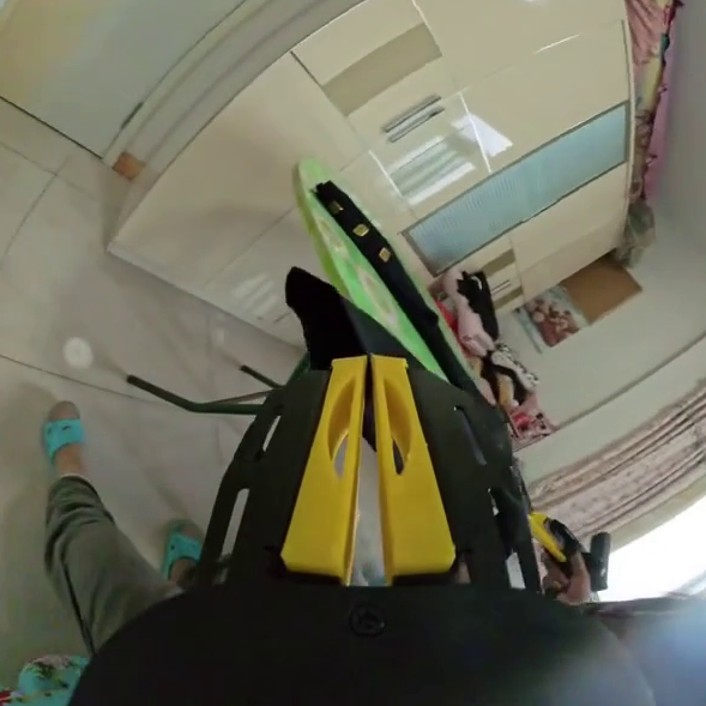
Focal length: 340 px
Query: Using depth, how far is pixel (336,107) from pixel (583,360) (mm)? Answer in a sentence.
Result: As the crow flies, pixel (336,107) to pixel (583,360) is 2389 millimeters.
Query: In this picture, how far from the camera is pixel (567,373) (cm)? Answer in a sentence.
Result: From the lens, pixel (567,373) is about 224.6 centimeters away.
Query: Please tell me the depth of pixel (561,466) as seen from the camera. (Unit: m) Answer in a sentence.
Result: In camera coordinates, pixel (561,466) has a depth of 2.016 meters.
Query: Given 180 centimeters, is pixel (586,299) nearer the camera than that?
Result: no
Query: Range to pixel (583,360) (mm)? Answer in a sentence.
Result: The camera sees pixel (583,360) at a depth of 2214 millimeters.
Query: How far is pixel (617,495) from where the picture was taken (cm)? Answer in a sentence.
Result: The camera is separated from pixel (617,495) by 165.5 centimeters.
